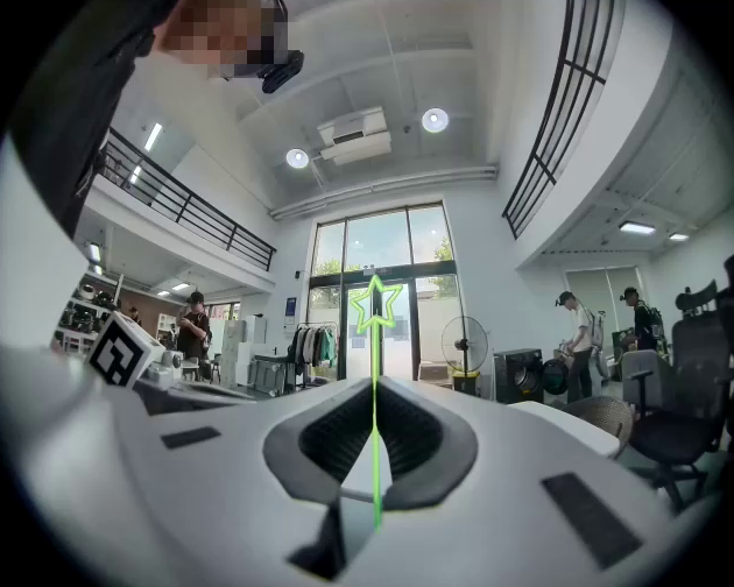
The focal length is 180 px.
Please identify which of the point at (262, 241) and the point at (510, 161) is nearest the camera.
point at (510, 161)
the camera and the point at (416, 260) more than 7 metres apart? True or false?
false
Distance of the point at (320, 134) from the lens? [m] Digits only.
3.20
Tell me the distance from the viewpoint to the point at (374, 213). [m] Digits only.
4.61
